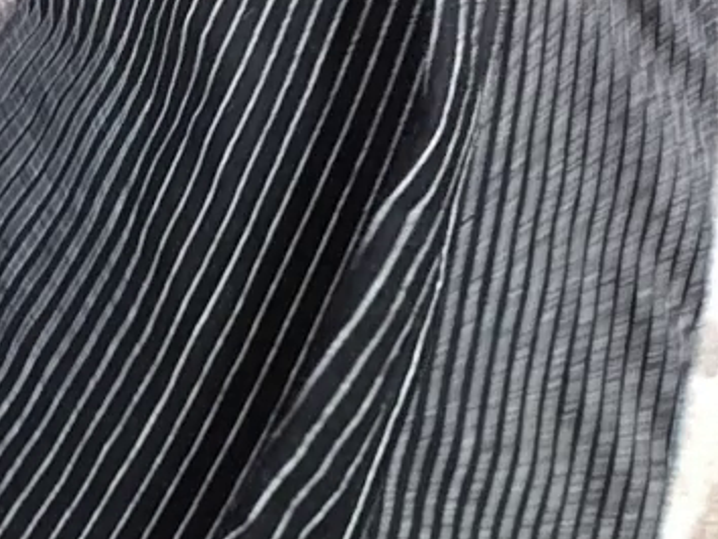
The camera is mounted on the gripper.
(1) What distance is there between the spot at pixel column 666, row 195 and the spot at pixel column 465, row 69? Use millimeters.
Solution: 62mm
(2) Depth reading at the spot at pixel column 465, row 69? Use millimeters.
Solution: 166mm
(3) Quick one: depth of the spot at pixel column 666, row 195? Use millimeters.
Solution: 173mm
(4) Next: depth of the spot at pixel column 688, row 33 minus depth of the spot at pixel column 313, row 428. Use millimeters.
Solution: 38mm
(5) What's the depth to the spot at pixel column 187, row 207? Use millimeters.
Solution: 156mm
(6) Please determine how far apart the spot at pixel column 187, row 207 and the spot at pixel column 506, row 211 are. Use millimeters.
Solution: 75mm
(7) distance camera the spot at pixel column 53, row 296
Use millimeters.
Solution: 149mm
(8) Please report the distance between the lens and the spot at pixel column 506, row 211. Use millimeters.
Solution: 164mm
